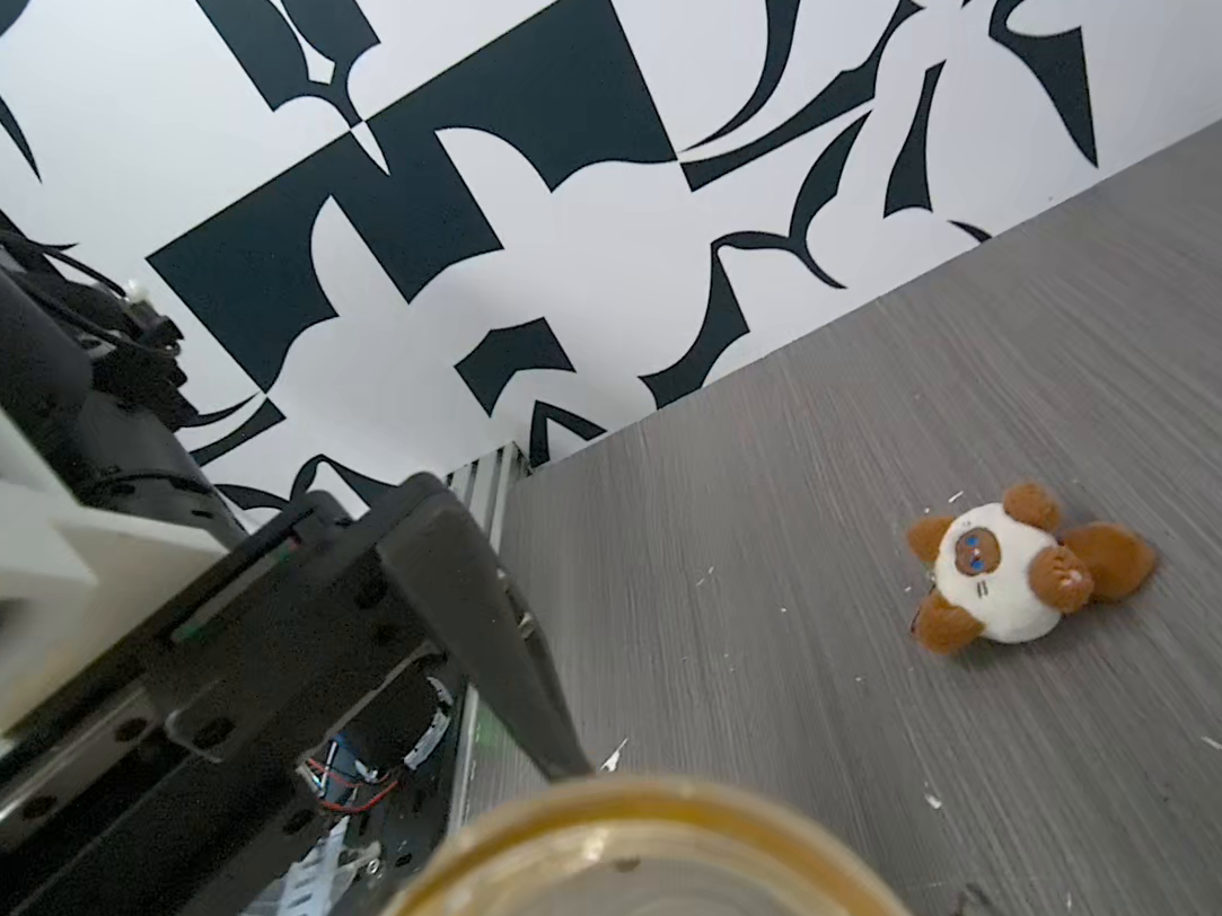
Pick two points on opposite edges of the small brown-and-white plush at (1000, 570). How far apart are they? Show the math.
Real span ≈ 10.2 cm
Edges: (925, 596), (1127, 528)
Apparent span = √((1127 - 925)² + (596 - 528)²) = 213 px
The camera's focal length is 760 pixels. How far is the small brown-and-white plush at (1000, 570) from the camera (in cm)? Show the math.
Distance = focal length · real span / apparent span = 760 · 10.2 / 213 = 36.4 cm
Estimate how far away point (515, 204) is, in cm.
63.7
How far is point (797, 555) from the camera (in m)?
0.48
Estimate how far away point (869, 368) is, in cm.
58.6
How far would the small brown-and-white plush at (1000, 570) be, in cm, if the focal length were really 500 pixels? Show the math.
Distance = focal length · real span / apparent span = 500 · 10.2 / 213 = 23.9 cm
